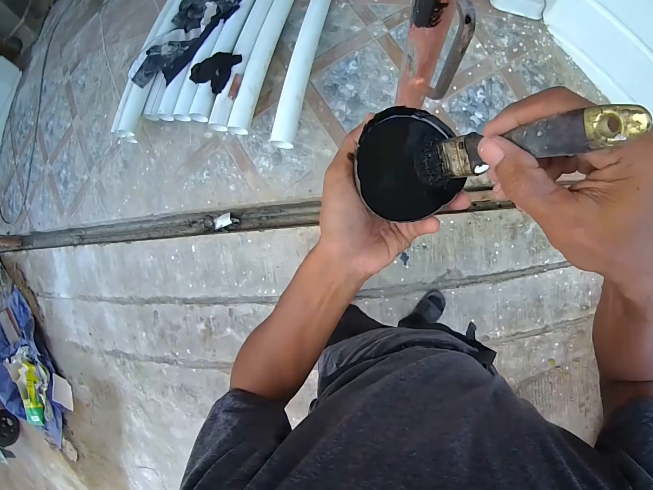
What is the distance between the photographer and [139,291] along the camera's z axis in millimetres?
1531

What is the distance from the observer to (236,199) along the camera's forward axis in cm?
142.3

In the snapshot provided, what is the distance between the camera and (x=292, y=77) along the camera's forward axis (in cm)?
110.3

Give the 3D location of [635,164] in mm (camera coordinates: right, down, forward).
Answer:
(126, -32, 90)

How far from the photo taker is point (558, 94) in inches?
4.28

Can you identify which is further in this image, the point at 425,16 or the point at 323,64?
the point at 323,64

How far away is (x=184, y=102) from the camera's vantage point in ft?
3.83

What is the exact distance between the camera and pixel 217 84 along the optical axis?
3.728 ft

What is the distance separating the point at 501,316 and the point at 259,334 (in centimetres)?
130.4

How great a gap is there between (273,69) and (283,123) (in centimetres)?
34.3

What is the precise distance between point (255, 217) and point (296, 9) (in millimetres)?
951

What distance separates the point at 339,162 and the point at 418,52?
0.531 ft

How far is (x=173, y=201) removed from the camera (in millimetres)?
1444

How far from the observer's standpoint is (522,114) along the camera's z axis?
0.13 meters

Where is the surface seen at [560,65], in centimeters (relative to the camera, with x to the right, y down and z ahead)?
(103.8, -83.5, 108.5)

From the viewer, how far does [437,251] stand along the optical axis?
52.36 inches

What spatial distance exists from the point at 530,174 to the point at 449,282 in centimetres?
130.0

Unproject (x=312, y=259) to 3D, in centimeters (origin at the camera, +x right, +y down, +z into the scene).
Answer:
(-1.1, 1.2, 27.8)

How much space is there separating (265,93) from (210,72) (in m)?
0.25
